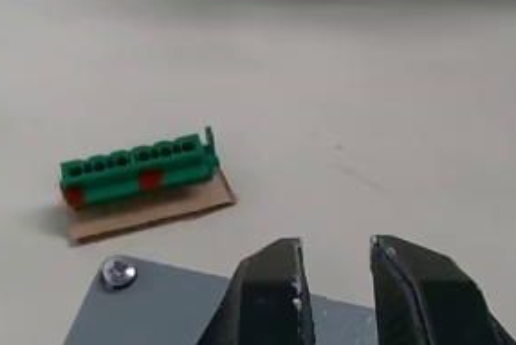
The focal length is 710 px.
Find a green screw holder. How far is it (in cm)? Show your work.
Location: (186, 159)
Endpoints: (62, 190), (215, 152)
Size in the image = √((215 - 62)² + (190 - 152)²) = 158 px
True size ≈ 4.7 cm
Depth = focal length · true size / size in the image = 710 · 4.7 / 158 = 21.1 cm
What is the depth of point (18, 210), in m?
0.224
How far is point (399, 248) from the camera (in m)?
0.090
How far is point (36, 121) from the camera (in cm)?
24.8
